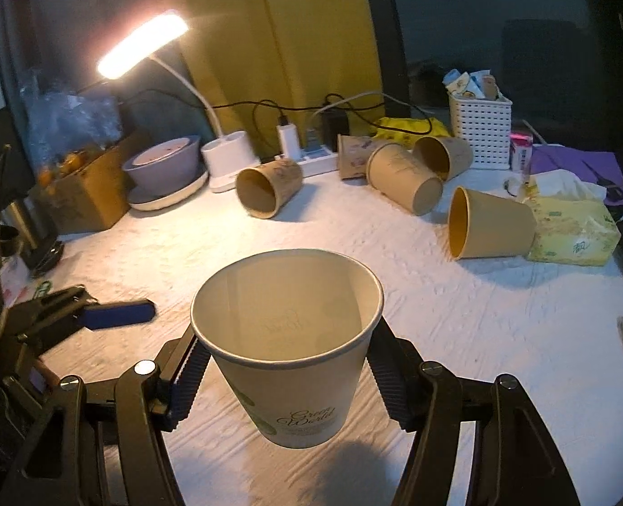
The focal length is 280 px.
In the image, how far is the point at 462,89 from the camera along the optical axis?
0.330 m

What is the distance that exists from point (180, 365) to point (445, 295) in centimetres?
21.6

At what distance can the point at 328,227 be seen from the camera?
333 millimetres

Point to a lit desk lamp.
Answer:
[142,46]

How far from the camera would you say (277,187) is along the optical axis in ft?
1.122

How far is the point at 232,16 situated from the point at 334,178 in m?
0.337

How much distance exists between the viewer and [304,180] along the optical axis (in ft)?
1.463

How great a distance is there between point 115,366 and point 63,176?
1.279ft

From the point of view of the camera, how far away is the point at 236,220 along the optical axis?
1.250 ft

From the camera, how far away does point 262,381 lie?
79mm

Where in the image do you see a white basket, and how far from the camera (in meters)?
[478,129], 0.341 meters

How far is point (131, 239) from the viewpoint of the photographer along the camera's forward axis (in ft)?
1.274

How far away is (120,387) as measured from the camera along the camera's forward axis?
0.195ft

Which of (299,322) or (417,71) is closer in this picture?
(299,322)

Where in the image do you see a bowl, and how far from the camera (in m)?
(165, 166), 0.412 m

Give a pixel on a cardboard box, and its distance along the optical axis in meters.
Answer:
(83, 196), 0.374 meters

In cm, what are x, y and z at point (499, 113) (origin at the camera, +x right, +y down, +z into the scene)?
(29.1, -20.3, 31.0)

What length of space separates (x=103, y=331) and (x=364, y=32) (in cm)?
55.6

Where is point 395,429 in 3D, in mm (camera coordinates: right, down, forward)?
(57, 115, 149)

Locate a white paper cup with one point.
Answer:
(286,350)

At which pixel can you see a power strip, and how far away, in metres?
(314, 156), 0.451 metres

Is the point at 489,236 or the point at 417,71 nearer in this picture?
the point at 489,236

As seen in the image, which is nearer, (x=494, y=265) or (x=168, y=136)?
(x=494, y=265)
